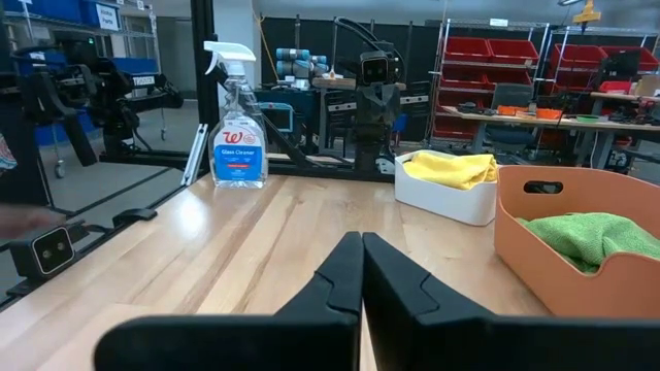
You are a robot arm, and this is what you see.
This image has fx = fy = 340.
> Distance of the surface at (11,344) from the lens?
0.9 feet
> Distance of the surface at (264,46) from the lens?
11.8 feet
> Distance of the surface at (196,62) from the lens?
2.2 feet
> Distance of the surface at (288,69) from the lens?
8.6 feet
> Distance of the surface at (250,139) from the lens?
2.1 feet
